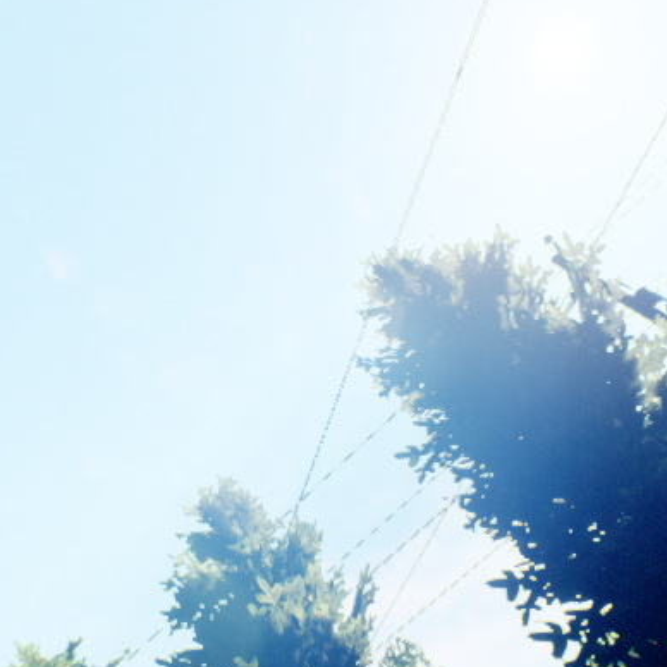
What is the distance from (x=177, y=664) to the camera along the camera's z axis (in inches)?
295

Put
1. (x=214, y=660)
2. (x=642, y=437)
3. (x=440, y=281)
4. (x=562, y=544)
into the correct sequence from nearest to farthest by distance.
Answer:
(x=562, y=544) → (x=642, y=437) → (x=214, y=660) → (x=440, y=281)

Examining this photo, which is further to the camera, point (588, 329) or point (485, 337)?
point (588, 329)

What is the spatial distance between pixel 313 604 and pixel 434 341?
4.36m

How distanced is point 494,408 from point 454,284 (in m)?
2.94

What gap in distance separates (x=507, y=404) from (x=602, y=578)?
2300 mm

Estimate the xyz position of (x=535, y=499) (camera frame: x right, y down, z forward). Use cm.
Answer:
(262, 218, 705)

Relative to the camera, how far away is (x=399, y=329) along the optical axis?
10.0 meters

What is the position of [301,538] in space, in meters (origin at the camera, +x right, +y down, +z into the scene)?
(-0.56, 3.58, 9.18)

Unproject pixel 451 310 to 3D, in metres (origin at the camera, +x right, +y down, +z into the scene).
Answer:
(1.79, -0.31, 8.55)

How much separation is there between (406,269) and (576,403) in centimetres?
399

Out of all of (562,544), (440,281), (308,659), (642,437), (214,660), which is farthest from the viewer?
(440,281)

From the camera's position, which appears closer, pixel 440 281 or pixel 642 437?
pixel 642 437

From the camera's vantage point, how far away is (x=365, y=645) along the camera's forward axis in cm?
761

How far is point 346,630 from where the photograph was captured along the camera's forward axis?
7.73 m

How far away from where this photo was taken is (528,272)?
826cm

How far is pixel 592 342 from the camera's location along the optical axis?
698 centimetres

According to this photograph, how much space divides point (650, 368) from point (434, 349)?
266 centimetres

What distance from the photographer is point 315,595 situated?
314 inches

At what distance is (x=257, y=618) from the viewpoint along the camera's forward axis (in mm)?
7540

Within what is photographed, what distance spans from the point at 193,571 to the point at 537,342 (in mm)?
6248

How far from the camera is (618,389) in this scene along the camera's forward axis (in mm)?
6887
